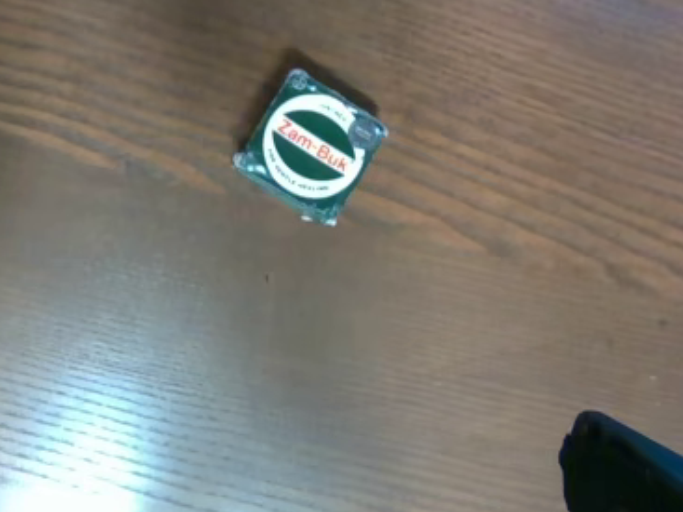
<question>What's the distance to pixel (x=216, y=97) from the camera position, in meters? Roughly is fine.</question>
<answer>Roughly 0.33 meters</answer>
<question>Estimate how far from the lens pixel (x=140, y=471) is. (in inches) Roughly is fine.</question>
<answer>Roughly 13 inches</answer>
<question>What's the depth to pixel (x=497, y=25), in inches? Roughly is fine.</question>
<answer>Roughly 15 inches</answer>
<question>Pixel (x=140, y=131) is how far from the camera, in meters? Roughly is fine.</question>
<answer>Roughly 0.32 meters</answer>
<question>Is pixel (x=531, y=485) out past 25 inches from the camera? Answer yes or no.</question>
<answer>No</answer>
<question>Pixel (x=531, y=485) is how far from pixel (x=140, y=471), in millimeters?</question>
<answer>Roughly 237 millimeters</answer>
